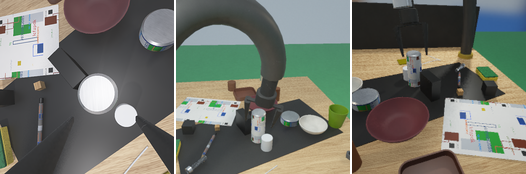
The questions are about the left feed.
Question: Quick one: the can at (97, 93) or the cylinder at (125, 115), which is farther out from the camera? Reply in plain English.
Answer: I'd go with the cylinder.

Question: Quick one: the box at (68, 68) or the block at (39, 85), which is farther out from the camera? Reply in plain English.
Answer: I'd go with the block.

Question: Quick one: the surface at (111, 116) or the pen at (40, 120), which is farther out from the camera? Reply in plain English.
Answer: I'd go with the pen at (40, 120).

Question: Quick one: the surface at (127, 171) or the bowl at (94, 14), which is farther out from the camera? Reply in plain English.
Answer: I'd go with the bowl at (94, 14).

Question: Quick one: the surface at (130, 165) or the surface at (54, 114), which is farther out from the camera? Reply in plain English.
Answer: I'd go with the surface at (54, 114).

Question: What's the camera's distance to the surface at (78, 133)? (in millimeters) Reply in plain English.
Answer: 275 millimeters from the camera.

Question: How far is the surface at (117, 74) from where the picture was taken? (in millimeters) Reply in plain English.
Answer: Estimated at 262 millimeters.

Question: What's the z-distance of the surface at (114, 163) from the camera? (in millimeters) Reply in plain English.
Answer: It's about 245 millimeters away.

